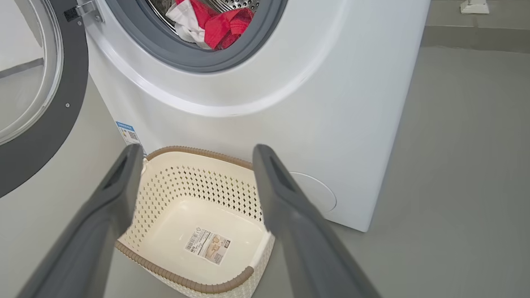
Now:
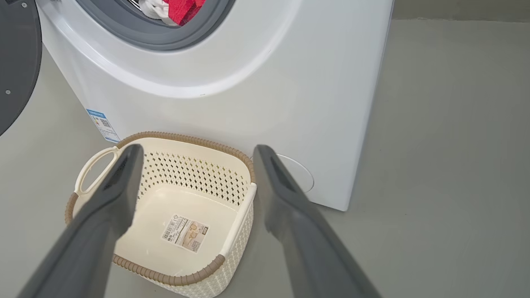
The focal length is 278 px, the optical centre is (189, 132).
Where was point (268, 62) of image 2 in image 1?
[302, 88]
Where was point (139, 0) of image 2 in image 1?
[176, 25]
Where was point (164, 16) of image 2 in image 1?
[200, 40]
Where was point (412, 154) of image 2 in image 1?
[431, 179]
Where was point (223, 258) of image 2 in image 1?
[252, 270]
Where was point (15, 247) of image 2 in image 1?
[42, 251]
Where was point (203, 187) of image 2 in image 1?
[225, 201]
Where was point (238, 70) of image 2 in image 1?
[271, 94]
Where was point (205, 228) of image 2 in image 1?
[227, 241]
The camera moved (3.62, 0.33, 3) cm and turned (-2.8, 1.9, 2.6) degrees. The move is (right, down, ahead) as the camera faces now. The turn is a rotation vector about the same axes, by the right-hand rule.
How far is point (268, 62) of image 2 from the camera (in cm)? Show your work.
Match in image 1: (302, 88)
Lens distortion: small
Corrected for the turn = (302, 88) rotated by (2.8, -1.9, -2.6) degrees = (290, 70)
Parallax in x = 290 - 268 = 22 px
Pixels from centre = 290 - 189 = 101 px
Depth = (focal length * move right - pixels from centre * move ahead) / parallax = (278 * 3.62 - 101 * 3) / 22 = (1006.36 - 303) / 22 = 703.36 / 22 = 32.0 cm
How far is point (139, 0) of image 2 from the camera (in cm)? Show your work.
Match in image 1: (176, 25)
Lens distortion: small
Corrected for the turn = (176, 25) rotated by (2.8, -1.9, -2.6) degrees = (161, 10)
Parallax in x = 161 - 139 = 22 px
Pixels from centre = 161 - 189 = -28 px
Depth = (focal length * move right - pixels from centre * move ahead) / parallax = (278 * 3.62 - (-28) * 3) / 22 = (1006.36 - (-84)) / 22 = 1090.36 / 22 = 49.6 cm
